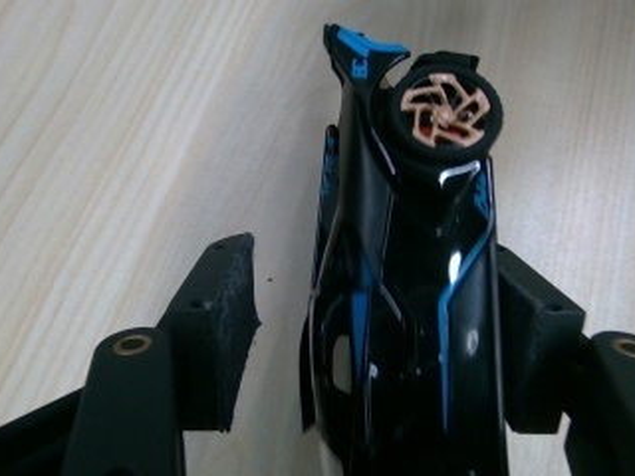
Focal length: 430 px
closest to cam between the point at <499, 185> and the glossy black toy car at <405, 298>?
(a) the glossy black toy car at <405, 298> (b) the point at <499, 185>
a
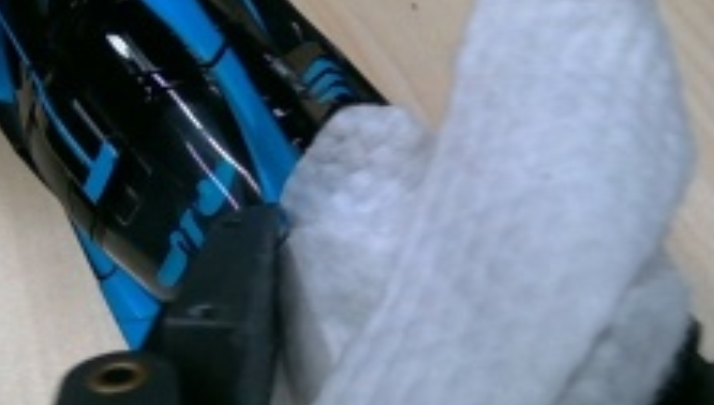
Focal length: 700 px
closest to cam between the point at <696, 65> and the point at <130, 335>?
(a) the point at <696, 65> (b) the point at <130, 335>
b
